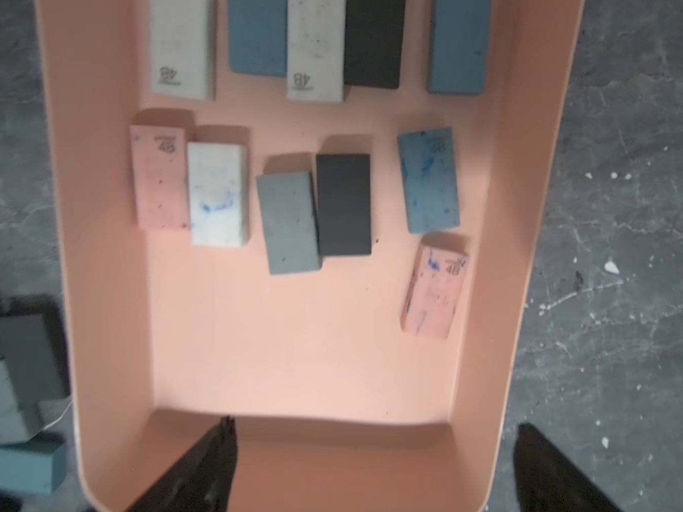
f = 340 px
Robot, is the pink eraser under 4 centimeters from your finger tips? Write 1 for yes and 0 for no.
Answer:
0
